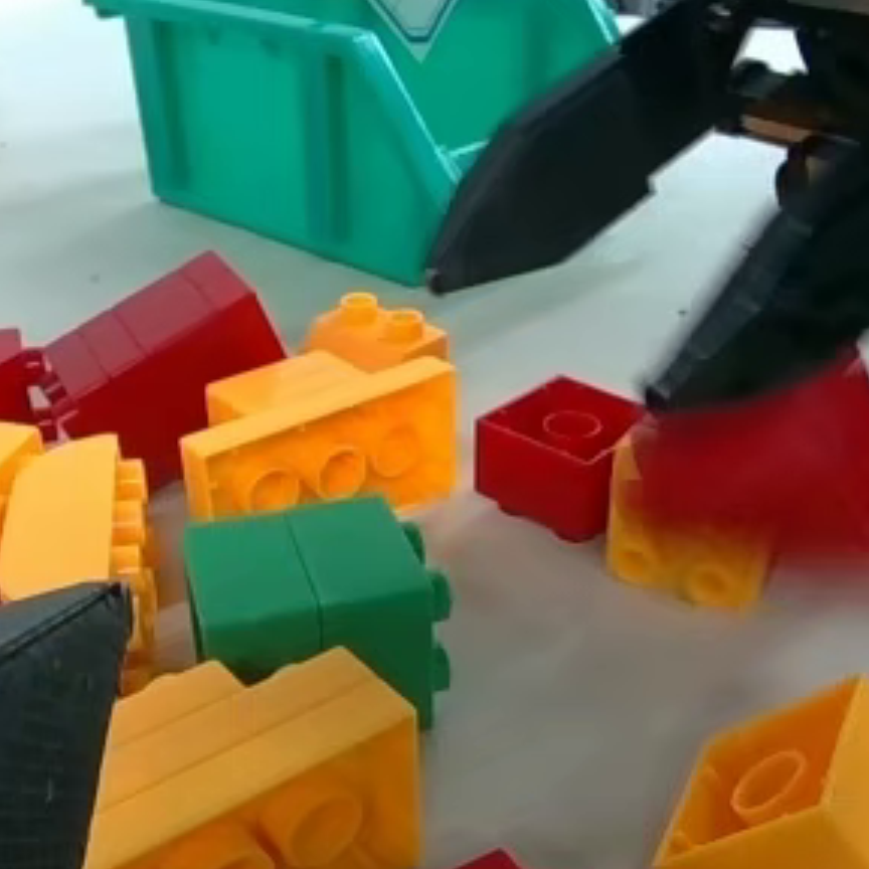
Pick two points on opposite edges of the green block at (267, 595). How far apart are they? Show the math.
Actual span ≈ 1.8 cm
Opposite edges: (192, 607), (311, 589)
Span in pixels = √((311 - 192)² + (607 - 589)²) = 120 px
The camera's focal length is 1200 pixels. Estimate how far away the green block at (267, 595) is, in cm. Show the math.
Depth = focal length · actual span / span in pixels = 1200 · 1.8 / 120 = 18.0 cm
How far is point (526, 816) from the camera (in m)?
0.189
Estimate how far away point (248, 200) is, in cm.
42.2
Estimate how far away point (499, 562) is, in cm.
24.9
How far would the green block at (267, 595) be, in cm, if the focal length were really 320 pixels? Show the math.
Depth = focal length · actual span / span in pixels = 320 · 1.8 / 120 = 4.8 cm
